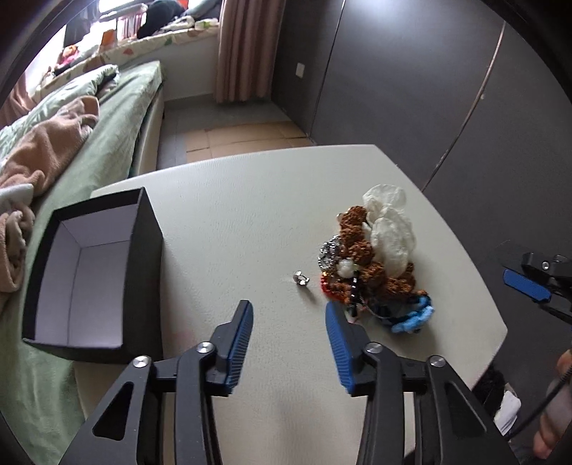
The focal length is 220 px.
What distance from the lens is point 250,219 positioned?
20.3cm

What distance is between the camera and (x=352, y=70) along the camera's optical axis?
663 mm

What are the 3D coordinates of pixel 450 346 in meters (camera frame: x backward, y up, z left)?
(-0.152, -0.094, -0.155)

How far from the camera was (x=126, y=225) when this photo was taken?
14.9cm

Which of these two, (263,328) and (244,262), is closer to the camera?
(263,328)

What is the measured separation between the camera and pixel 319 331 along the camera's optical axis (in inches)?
6.09

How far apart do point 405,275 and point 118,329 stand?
0.24 m

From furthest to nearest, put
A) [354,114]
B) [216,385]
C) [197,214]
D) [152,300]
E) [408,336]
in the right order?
[354,114], [197,214], [408,336], [152,300], [216,385]

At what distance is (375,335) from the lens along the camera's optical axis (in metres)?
0.16

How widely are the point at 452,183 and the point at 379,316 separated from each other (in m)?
0.57

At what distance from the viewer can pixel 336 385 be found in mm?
132

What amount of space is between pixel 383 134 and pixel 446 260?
652 millimetres

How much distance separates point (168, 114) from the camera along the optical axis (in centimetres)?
118.3

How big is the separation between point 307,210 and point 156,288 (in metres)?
0.16

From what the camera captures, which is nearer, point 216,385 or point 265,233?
point 216,385

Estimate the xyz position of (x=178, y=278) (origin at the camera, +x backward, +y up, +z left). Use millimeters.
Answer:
(-160, -24, 87)

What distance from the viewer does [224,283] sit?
0.17m

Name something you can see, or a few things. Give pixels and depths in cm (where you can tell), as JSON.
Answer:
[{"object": "small silver ring", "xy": [300, 278]}, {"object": "open black box", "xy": [89, 272]}, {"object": "white crumpled bag", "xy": [391, 229], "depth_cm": 16.1}, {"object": "dark wall", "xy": [429, 89], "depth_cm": 42.4}, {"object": "white table", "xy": [250, 215], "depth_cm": 20.6}]
